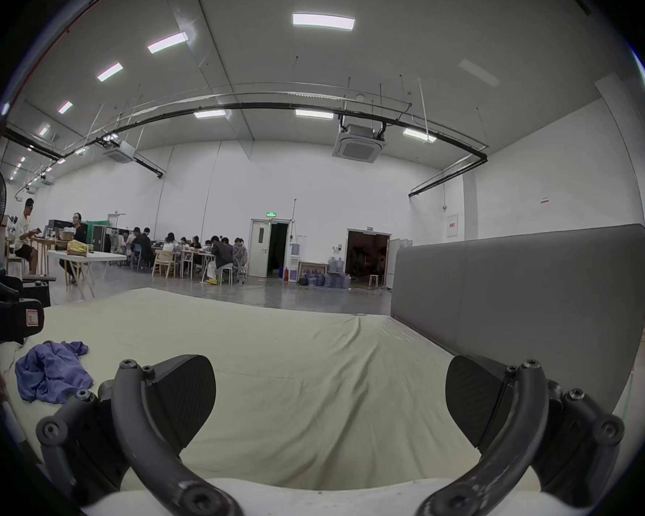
Q: For this image, determine the depth of the surface at (486, 339).
A) 85 cm
B) 131 cm
C) 35 cm
D) 55 cm
A: D)
Q: depth of the surface at (354, 132)
A) 1304 cm
B) 356 cm
C) 846 cm
D) 549 cm
A: B)
Q: Compute the depth of the surface at (218, 365) in camera coordinates.
A) 12 cm
B) 55 cm
C) 25 cm
D) 120 cm
A: B)
Q: What's the depth of the surface at (406, 298) in this frame?
A) 122 cm
B) 230 cm
A: A)
Q: For this image, determine the depth of the surface at (408, 224).
A) 751 cm
B) 7036 cm
C) 3337 cm
D) 1583 cm
A: A)
Q: Tell me the distance between the surface at (408, 224) and the surface at (354, 132).
A) 494 cm
B) 971 cm
A: A)
